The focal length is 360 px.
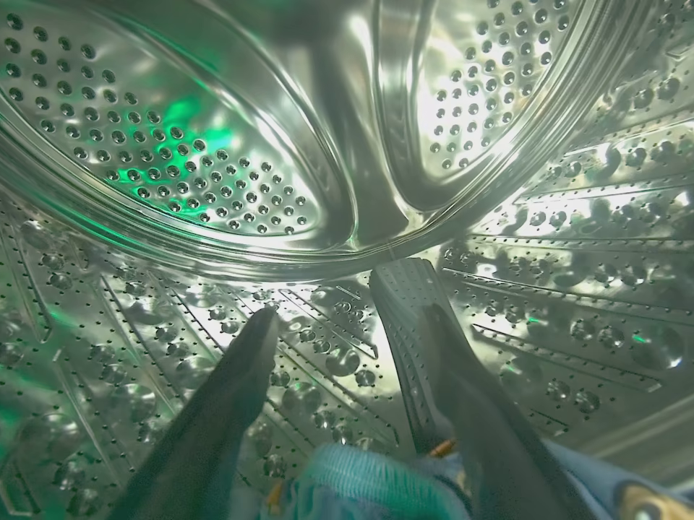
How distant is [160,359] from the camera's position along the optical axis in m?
0.238

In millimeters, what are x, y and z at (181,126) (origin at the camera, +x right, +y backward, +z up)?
(-129, -276, 105)

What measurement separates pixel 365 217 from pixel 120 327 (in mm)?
209

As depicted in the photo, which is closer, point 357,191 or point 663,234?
point 663,234

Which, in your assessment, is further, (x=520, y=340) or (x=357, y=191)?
(x=357, y=191)

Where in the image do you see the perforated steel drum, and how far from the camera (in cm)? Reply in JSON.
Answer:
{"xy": [149, 145], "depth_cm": 27.8}

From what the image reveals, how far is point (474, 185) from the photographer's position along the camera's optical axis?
1.051 ft

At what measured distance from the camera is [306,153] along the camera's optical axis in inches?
11.74

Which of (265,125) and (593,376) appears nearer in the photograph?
(593,376)

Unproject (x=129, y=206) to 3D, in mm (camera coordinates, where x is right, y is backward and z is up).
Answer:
(-180, -294, 44)

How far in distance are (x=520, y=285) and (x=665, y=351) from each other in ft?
0.325

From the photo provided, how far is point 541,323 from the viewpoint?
0.238m

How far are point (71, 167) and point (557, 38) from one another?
0.381 m

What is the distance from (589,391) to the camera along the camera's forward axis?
0.193 meters

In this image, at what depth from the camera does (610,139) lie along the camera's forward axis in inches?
9.64

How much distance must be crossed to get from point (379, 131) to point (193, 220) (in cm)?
17.7

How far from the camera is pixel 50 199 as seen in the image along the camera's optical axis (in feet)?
0.853

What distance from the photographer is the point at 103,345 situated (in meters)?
0.225

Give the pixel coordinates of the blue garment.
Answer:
[358, 484]
